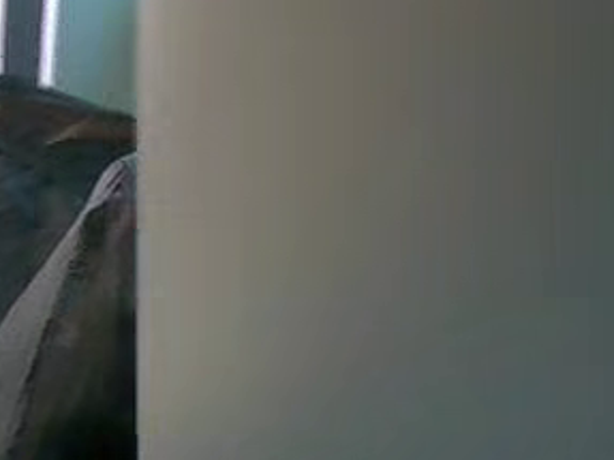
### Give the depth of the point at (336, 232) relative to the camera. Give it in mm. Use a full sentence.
The point at (336, 232) is at a depth of 52 millimetres.

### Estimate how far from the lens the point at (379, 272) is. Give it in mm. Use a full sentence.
From where the picture was taken, the point at (379, 272) is about 53 millimetres away.

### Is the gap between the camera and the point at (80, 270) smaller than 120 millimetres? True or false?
True

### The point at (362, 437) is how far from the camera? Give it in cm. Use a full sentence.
From the lens, the point at (362, 437) is about 6.0 centimetres away.

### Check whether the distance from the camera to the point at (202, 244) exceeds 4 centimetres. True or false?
True

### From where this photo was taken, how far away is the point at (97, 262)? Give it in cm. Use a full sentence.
The point at (97, 262) appears at a camera distance of 7.0 centimetres.

